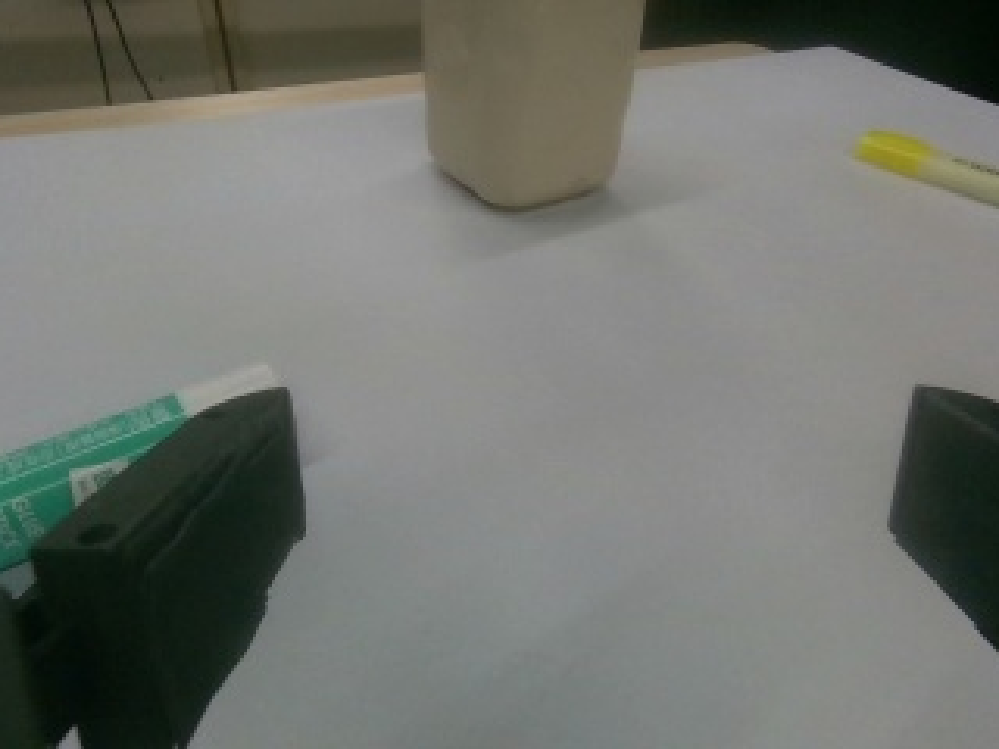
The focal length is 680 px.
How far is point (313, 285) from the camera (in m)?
0.270
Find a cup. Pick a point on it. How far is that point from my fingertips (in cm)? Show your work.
Where the fingertips would meet: at (589, 419), depth ≈ 11.4 cm
Cup: at (535, 95), depth ≈ 28.8 cm
Ahead = object depth - fingertip depth = 28.8 - 11.4 = 17.4 cm
Right of the fingertips ≈ -0.8 cm
Down from the fingertips ≈ -12.7 cm
Straight-line distance = sqrt(ahead^2 + right^2 + down^2) = sqrt(17.4^2 + (-0.8)^2 + (-12.7)^2) = 21.6 cm
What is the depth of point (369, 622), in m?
0.166
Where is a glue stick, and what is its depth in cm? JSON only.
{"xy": [39, 469], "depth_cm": 16.2}
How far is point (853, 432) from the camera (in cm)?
23.2
